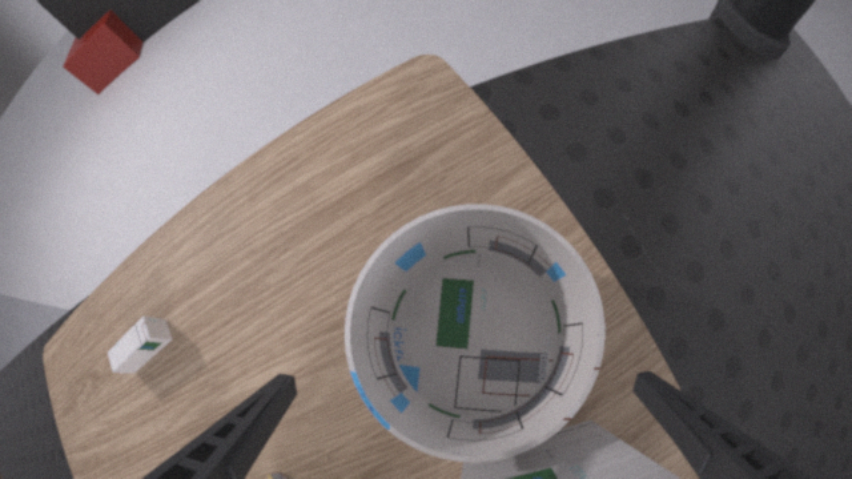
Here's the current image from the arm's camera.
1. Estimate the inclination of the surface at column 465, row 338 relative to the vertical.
approx. 90°
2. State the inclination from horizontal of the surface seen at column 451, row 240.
approx. 86°
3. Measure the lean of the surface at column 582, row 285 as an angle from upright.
approx. 2°
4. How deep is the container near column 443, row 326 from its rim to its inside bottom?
approx. 2.3 inches
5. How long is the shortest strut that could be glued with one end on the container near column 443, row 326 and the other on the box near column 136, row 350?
approx. 6.5 inches
